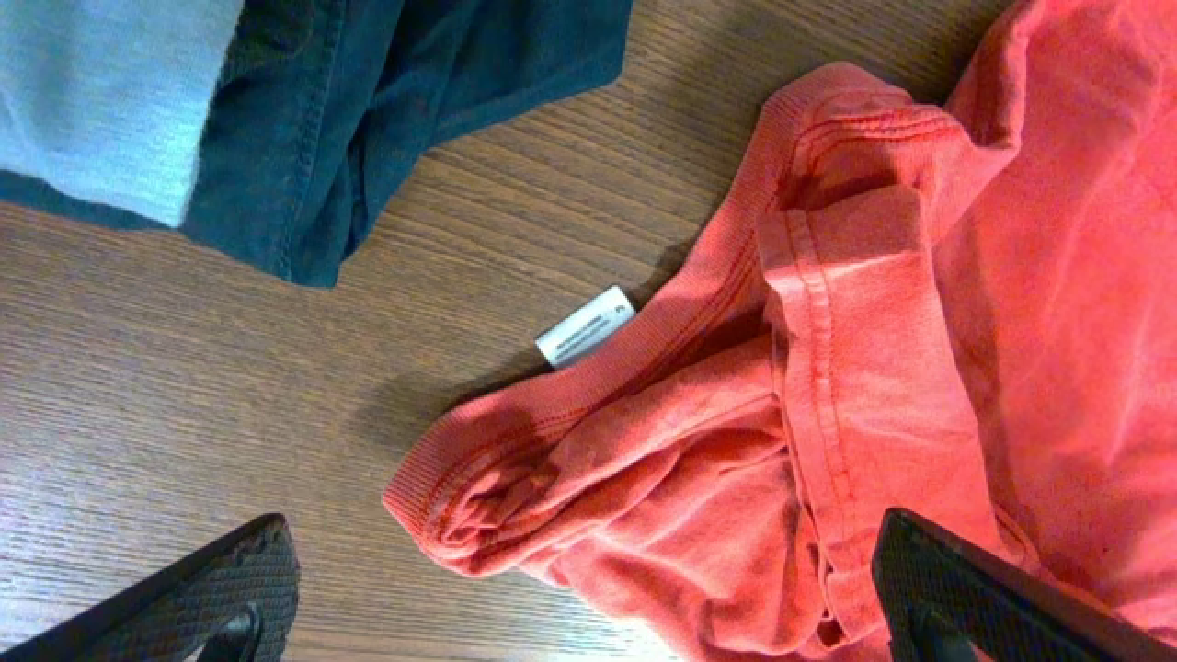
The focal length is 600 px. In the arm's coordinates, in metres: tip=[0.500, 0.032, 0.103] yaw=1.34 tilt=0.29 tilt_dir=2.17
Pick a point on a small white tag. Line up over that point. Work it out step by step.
Small white tag: pixel (587, 330)
Going straight down, the gripper lands at: (525, 355)
Gap right in the image ≈ 0.020 m
Gap up in the image ≈ 0.009 m
Image right, in the arm's axes = (cos(yaw), sin(yaw)) = (cos(1.34), sin(1.34)) = (0.229, 0.973)
Image up, in the arm's axes = (-sin(yaw), cos(yaw)) = (-0.973, 0.229)
Move = gap right · image right + gap up · image up = 0.020 · (0.229, 0.973) + 0.009 · (-0.973, 0.229) = (-0.004, 0.022) m
New position = tip + move = (0.500, 0.032) + (-0.004, 0.022) = (0.496, 0.054) m
Length of the move = √((-0.004)² + 0.022²) = 0.022 m
Already lined up (within 0.02 m)? 0.022 ≥ 0.02, so no
